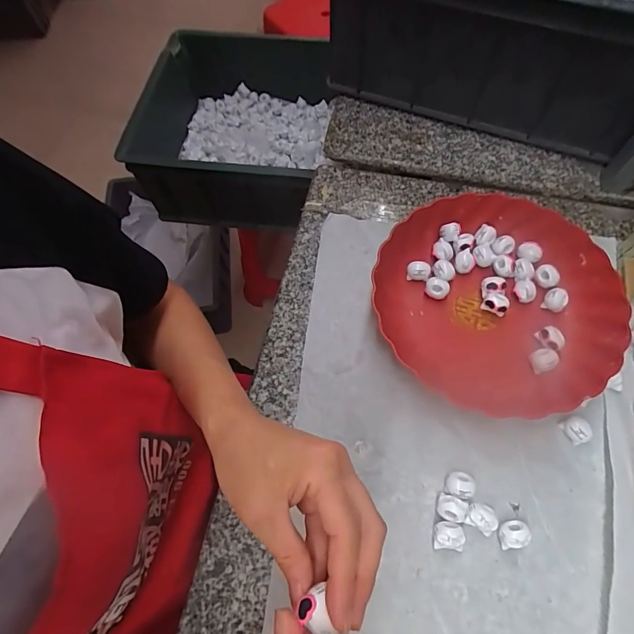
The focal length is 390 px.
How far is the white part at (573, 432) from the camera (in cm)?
36.8
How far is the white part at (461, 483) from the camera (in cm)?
35.4
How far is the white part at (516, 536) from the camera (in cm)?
33.6
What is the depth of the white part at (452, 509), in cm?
34.7
